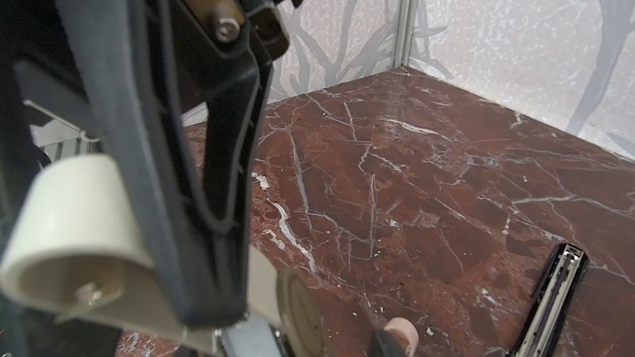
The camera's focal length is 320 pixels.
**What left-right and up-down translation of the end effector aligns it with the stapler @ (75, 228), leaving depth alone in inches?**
left: 1.1, then up: 2.4

